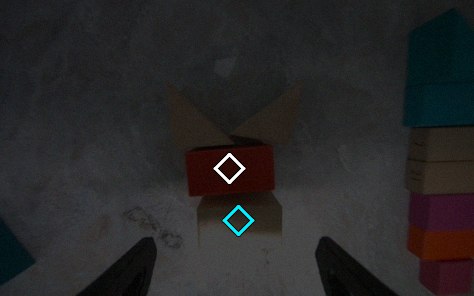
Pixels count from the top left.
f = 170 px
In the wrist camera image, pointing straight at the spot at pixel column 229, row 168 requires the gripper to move up.
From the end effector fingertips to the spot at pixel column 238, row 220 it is 0.022m.
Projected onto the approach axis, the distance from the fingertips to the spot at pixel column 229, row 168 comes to 0.033m.
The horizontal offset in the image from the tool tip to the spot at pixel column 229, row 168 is 0.003m left.
